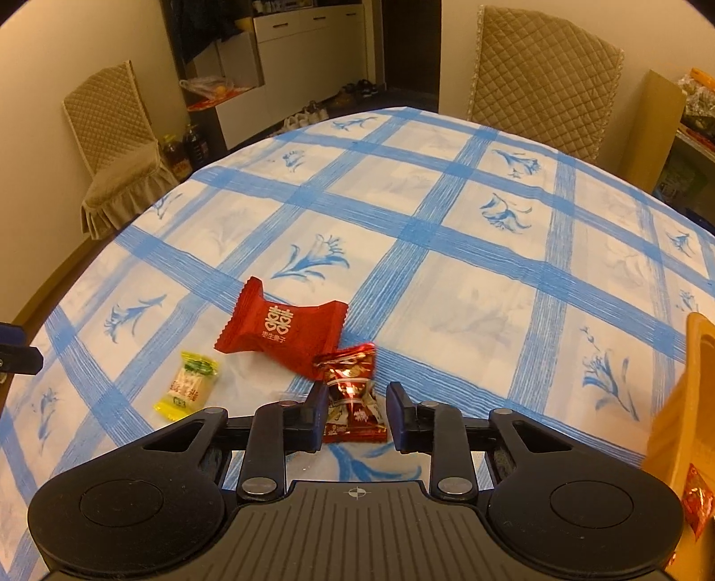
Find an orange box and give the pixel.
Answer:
[684,411]

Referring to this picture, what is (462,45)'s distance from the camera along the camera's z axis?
861mm

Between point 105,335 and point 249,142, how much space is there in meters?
2.104

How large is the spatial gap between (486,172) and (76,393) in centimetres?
42.7

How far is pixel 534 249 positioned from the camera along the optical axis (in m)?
0.240

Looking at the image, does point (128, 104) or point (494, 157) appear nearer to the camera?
point (494, 157)

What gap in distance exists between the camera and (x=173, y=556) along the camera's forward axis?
0.035 metres

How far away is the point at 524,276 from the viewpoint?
0.733ft

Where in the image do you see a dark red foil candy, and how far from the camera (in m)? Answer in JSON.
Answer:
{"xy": [353, 393], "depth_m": 0.165}

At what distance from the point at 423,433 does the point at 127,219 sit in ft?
5.651

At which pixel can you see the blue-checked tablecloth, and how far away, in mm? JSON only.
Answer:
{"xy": [447, 233], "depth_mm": 254}

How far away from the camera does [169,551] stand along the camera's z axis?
0.116 feet

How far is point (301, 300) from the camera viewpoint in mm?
223

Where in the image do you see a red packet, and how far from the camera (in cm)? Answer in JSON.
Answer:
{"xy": [282, 331], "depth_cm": 17.9}

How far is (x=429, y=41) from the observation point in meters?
2.088

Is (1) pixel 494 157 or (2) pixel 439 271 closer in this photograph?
(2) pixel 439 271

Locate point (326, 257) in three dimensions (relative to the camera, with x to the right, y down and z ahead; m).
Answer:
(-0.022, -0.038, 0.246)

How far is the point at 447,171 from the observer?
0.312m

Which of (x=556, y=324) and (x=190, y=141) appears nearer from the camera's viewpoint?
(x=556, y=324)

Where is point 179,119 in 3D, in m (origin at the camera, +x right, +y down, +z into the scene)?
(-1.132, -1.214, 1.663)

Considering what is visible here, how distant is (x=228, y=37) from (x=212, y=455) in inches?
92.03

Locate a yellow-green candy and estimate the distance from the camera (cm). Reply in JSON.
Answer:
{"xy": [190, 387], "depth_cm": 17.5}
